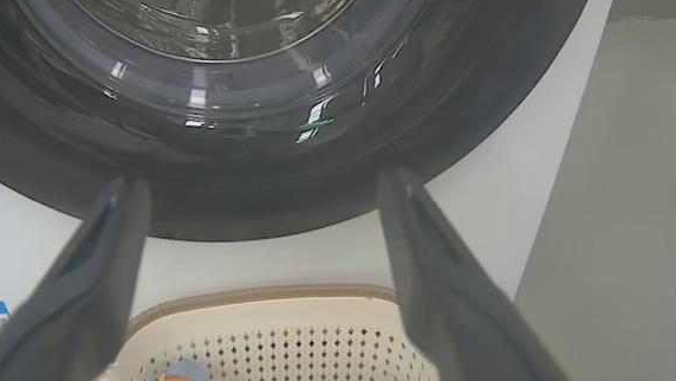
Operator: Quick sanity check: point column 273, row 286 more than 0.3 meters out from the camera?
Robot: Yes.
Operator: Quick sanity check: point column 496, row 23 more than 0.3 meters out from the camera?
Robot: Yes.
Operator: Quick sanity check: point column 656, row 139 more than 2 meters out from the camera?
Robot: No.
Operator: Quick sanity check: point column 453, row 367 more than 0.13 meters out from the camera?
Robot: No.
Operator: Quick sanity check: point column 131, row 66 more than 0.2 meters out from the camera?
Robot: Yes.
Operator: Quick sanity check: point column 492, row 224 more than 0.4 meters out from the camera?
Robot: Yes.
